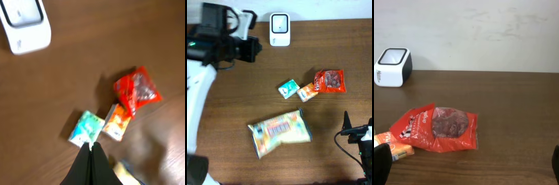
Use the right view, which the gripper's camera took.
Do we move right or left to line up with the red bag at (x=436, y=128)? Answer in a sentence.
Answer: For the red bag at (x=436, y=128), it's left.
Moving forward 10 centimetres along where it's aimed, does the hand stay short of the red bag at (x=436, y=128)?
Answer: Yes.
